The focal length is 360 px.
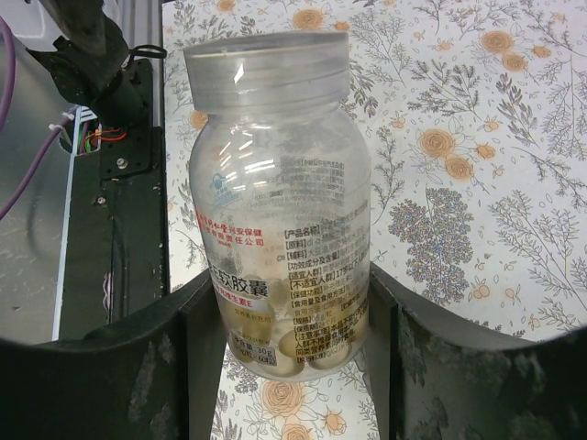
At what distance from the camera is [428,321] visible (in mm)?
83

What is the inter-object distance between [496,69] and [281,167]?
493 mm

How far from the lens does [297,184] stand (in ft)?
0.272

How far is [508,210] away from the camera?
0.385 metres

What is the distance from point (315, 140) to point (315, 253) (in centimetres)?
2.7

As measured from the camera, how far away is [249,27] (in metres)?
0.543

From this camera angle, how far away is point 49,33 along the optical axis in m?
0.343

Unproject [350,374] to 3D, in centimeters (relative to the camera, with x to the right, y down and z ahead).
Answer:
(5.2, 14.5, 34.4)

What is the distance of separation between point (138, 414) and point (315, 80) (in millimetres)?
74

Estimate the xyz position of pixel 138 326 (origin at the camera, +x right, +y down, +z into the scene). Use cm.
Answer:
(-3.6, 2.3, 8.1)

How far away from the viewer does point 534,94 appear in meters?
0.435

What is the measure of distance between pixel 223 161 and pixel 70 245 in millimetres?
437

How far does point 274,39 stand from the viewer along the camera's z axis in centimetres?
7.3

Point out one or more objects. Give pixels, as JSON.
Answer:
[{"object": "clear plastic bottle", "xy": [280, 197]}]

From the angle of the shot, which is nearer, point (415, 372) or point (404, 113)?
point (415, 372)

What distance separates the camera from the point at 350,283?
3.98 inches

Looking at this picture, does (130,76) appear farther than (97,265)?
Yes

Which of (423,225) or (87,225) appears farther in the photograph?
(87,225)
